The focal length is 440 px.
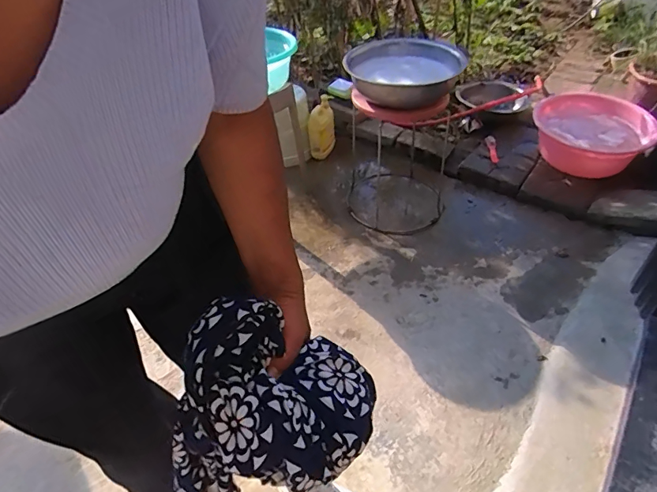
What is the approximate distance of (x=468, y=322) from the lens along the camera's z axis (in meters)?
1.219

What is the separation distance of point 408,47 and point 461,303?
2.721 ft

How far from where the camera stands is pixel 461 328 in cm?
120.7

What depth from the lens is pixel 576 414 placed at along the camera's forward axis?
3.381 ft

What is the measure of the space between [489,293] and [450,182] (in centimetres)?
54.5

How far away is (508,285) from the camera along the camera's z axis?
132.3cm

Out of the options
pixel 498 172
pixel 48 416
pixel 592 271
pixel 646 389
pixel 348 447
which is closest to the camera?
pixel 348 447

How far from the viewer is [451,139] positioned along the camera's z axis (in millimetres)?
1860

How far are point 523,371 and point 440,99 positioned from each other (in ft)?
2.590

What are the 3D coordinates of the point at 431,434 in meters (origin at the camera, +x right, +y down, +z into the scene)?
(0.243, 0.442, 1.025)

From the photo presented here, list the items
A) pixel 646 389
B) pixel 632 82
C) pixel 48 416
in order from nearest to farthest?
1. pixel 48 416
2. pixel 646 389
3. pixel 632 82

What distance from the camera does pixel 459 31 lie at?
7.014ft

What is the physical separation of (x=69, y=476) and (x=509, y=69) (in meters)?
2.502

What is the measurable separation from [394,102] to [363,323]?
2.131 ft

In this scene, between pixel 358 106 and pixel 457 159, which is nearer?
pixel 358 106

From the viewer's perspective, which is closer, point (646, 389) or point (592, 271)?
point (646, 389)

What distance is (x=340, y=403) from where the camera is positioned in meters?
0.414

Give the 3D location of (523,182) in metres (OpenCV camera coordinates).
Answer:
(0.743, -0.241, 1.635)

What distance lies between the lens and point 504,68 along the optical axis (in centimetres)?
235.7

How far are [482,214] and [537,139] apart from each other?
0.449 metres

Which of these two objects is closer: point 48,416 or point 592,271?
point 48,416

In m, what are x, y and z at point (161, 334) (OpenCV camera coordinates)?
(-0.259, 0.138, 0.704)

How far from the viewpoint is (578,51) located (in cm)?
238.0
